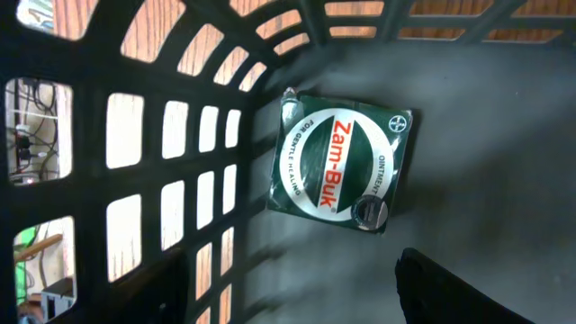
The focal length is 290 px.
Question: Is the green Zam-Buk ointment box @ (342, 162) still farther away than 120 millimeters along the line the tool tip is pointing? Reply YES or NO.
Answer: NO

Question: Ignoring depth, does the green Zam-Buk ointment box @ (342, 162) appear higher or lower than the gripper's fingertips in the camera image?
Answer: higher

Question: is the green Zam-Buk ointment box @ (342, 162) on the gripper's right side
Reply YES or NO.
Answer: YES

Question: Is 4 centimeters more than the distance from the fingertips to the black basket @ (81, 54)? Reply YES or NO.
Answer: NO

